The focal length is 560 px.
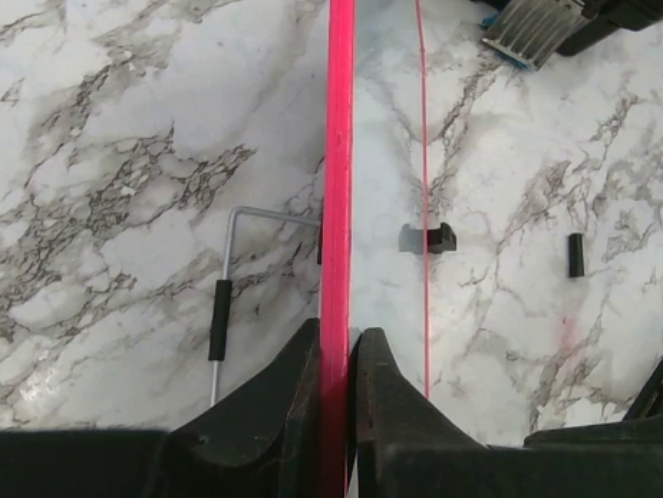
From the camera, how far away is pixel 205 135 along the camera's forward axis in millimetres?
395

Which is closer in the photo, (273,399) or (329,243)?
(273,399)

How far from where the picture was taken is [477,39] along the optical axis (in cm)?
51.5

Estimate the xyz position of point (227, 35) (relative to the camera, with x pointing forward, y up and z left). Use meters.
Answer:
(0.418, 0.155, 0.075)

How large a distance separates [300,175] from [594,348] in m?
0.31

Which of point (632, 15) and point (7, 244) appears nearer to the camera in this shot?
point (7, 244)

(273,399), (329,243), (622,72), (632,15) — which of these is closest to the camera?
(273,399)

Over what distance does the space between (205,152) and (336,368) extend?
11.98 inches

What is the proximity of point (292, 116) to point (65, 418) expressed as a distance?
251mm

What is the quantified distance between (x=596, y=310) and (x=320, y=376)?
461 mm

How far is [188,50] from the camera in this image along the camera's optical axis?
40.4 cm

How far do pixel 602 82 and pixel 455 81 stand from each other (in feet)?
0.63

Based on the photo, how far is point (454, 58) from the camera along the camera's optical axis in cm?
50.0

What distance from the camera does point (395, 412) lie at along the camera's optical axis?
0.09 m

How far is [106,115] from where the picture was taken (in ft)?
1.22

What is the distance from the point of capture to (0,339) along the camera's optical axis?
32.2cm

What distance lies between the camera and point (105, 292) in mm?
348

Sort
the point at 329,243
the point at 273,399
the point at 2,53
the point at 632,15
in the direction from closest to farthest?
the point at 273,399 < the point at 329,243 < the point at 2,53 < the point at 632,15

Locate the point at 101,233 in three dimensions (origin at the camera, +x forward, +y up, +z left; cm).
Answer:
(35.5, 1.0, 14.2)

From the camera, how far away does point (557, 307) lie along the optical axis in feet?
1.59

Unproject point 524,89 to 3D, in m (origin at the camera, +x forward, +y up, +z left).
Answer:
(0.526, 0.150, -0.182)

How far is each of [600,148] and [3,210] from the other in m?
0.51

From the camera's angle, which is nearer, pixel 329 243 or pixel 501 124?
pixel 329 243
